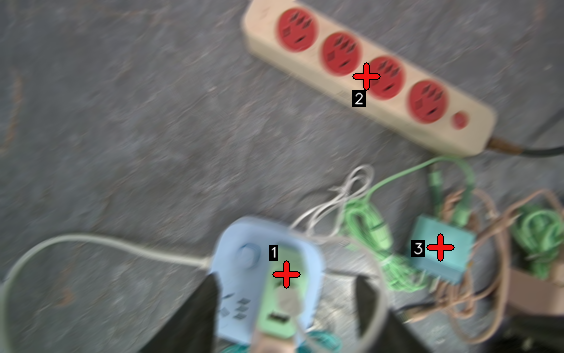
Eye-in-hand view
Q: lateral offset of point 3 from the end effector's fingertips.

Right 5.2 in.

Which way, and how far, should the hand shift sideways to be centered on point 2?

Right 2.8 in.

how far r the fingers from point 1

1.2 in.

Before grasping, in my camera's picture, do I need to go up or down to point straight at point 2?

Up.

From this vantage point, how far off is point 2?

7.0 in.

